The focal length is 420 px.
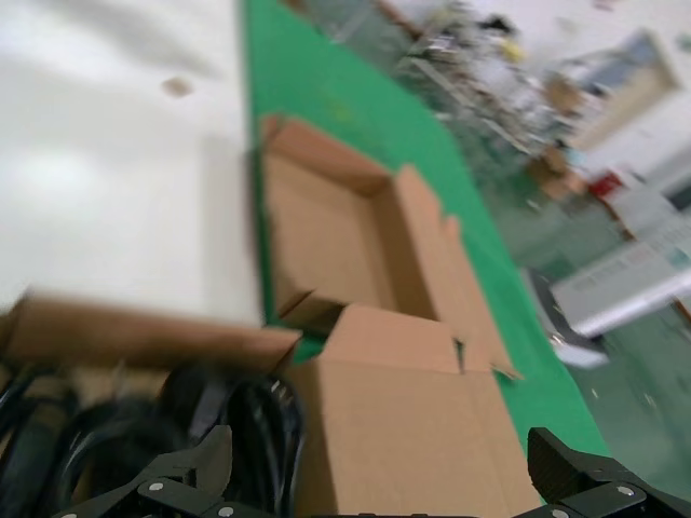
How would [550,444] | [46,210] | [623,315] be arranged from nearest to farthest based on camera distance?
[550,444] → [46,210] → [623,315]

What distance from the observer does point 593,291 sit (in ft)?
7.480

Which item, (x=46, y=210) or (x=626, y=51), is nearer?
(x=46, y=210)

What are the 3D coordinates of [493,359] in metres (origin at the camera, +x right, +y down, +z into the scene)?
(0.199, 0.134, 0.576)

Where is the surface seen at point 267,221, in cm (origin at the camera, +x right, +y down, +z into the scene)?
(-8.0, -4.0, 42.1)

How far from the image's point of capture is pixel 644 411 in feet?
10.369

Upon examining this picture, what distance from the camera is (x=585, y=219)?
17.911 ft

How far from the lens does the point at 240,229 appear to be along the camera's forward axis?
0.422 meters

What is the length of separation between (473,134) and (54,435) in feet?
15.591

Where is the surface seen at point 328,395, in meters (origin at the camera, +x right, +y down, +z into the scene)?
(-0.014, 0.099, 0.313)

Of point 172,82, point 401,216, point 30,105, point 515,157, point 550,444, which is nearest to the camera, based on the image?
point 550,444

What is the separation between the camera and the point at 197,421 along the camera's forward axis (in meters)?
0.246

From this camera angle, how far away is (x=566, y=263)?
3934 mm

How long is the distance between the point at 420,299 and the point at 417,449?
191 mm

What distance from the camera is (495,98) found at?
4804mm

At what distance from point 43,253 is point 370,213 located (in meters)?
0.397

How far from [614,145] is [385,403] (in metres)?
6.821

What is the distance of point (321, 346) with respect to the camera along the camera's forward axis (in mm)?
398

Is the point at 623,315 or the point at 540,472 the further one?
the point at 623,315

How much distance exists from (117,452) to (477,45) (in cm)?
506.8

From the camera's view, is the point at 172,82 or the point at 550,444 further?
the point at 172,82

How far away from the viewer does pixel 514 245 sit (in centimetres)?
336.8

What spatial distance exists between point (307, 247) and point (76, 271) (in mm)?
225
